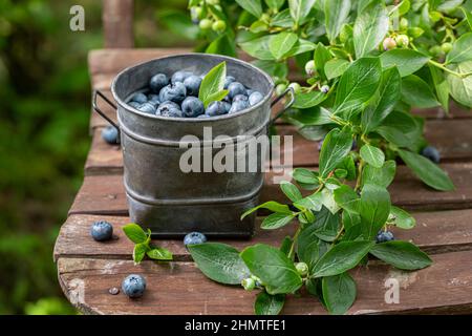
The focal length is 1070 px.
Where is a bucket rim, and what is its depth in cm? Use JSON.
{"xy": [195, 120], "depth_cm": 76.1}
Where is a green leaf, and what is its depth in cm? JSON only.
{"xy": [382, 100], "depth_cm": 80.0}
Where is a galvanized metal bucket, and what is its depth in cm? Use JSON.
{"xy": [165, 152], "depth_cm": 78.0}
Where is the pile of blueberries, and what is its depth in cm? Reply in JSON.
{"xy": [188, 99], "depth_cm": 80.2}
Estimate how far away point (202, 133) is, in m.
0.770
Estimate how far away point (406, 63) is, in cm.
80.2
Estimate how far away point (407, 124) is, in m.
0.862
